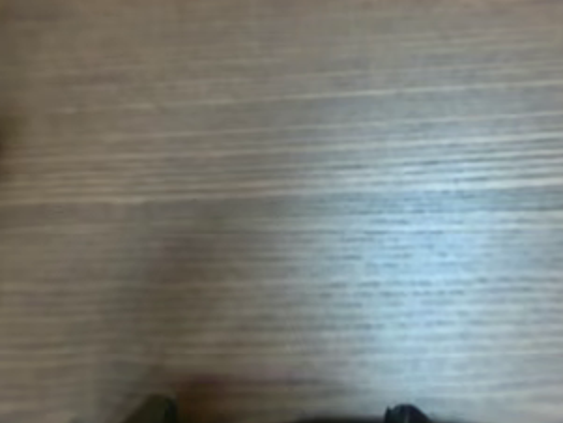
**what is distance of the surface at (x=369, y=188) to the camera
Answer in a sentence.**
The picture puts the surface at (x=369, y=188) at a depth of 0.260 m.

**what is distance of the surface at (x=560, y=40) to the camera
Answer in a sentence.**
The picture puts the surface at (x=560, y=40) at a depth of 0.263 m.

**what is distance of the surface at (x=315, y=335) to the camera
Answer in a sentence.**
The picture puts the surface at (x=315, y=335) at a depth of 0.254 m.

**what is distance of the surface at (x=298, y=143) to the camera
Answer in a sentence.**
The picture puts the surface at (x=298, y=143) at a depth of 0.263 m.

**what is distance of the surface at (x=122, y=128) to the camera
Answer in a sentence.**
The picture puts the surface at (x=122, y=128) at a depth of 0.266 m.

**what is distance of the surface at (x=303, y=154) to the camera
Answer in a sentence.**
The picture puts the surface at (x=303, y=154) at a depth of 0.262 m.

